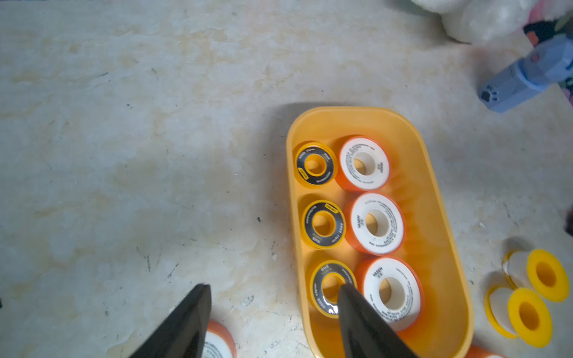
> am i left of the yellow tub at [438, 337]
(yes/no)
Yes.
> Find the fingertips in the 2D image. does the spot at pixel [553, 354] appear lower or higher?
The spot at pixel [553, 354] is lower in the 2D image.
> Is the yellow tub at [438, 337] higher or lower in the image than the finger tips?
The yellow tub at [438, 337] is lower in the image.
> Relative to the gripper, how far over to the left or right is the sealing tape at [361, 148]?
0.107 metres right to line up with the sealing tape at [361, 148].
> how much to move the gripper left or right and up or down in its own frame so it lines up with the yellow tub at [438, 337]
The alignment correction needed for the yellow tub at [438, 337] in the gripper's frame is 0.150 metres right and 0.119 metres down.
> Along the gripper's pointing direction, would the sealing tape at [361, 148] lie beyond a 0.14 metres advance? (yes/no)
Yes.
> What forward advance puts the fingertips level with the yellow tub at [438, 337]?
0.041 metres.
